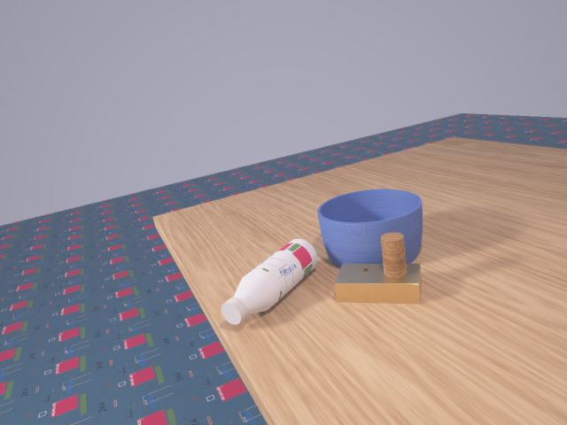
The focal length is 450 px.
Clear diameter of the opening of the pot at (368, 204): 0.146 metres
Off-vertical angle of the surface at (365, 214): 6°
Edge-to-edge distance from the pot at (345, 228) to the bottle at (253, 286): 0.022 metres
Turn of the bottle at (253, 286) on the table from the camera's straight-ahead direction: 36°
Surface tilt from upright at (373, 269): 89°
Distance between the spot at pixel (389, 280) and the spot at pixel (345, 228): 0.099 metres
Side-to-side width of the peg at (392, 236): 0.028 metres
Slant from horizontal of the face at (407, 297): 90°
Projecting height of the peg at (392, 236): 0.049 metres
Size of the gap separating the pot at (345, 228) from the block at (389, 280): 0.017 metres
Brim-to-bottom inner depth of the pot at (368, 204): 0.077 metres
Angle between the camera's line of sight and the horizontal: 18°
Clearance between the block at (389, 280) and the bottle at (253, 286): 0.047 metres
